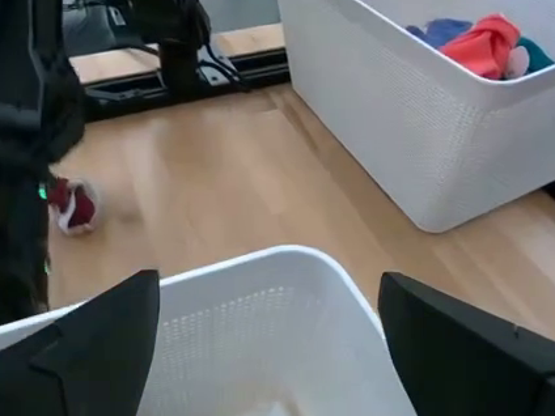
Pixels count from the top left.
Depth to pixel column 350, row 127, please. Give it in cm. Digits only. 53.1
For my depth test, please say which of pixel column 372, row 403 and pixel column 498, row 208 is the farther object. pixel column 498, row 208
How much more depth does pixel column 310, row 317 have than pixel column 426, row 400? Give it in cm. Digits only. 12.7
Judging from the image, how far is pixel column 498, row 208 from pixel column 179, row 240? Give it in cm. Digits only. 38.1
What's the spatial distance between pixel column 541, row 308 and pixel column 310, row 317? Give it in cm. Digits only. 34.2
If you stretched a string from pixel column 372, row 403 straight to pixel column 426, row 400, how long would it be? Give it in cm. Digits only. 11.3
Find the depth of pixel column 179, row 240. Give it in cm. Digits only. 46.2
is the camera less than 90 cm away from pixel column 541, row 308
Return a boolean. True
